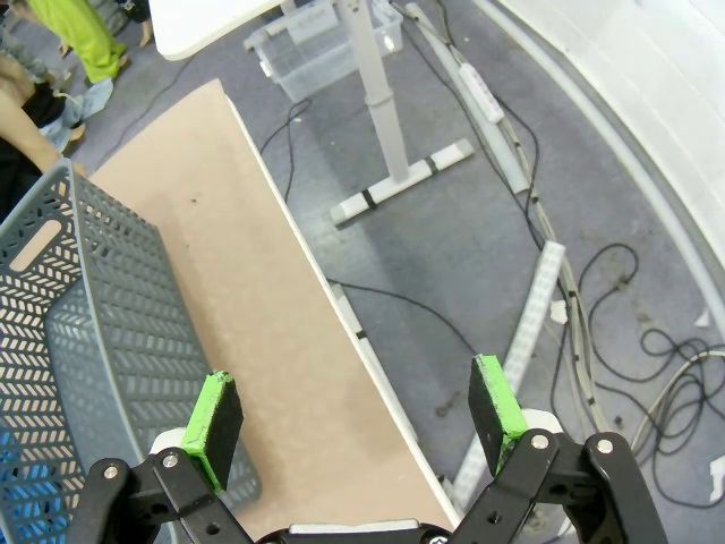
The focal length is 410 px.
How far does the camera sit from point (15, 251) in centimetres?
28.7

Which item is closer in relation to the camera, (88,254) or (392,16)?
(88,254)

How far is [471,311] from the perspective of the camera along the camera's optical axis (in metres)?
1.163

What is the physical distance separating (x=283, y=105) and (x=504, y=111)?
2.687ft

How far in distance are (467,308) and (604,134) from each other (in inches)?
30.74

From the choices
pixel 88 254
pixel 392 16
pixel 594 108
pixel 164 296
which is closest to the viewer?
pixel 88 254

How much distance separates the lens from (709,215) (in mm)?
923

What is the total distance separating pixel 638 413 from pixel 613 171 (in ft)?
2.530

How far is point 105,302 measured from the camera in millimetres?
224

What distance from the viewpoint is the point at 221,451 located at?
10.6 centimetres

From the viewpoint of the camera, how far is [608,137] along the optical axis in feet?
3.798

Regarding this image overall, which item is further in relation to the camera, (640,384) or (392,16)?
(392,16)

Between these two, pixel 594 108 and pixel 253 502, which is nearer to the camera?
pixel 253 502

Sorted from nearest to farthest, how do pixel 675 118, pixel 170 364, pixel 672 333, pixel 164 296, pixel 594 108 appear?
pixel 170 364 < pixel 164 296 < pixel 675 118 < pixel 672 333 < pixel 594 108

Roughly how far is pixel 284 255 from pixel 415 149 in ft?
3.626

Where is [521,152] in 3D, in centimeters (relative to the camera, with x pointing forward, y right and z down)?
(122.6, 51.8, -42.8)

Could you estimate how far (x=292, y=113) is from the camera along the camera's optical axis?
4.739 ft

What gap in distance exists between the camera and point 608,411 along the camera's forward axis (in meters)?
1.011

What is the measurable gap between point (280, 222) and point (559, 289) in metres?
1.024

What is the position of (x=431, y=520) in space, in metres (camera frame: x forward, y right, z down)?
(0.254, 0.048, 0.166)

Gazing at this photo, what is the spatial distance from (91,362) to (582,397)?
1172 millimetres

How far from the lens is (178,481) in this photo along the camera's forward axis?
79 millimetres

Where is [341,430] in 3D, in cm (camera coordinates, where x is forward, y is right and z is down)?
(28.3, -1.5, 10.5)
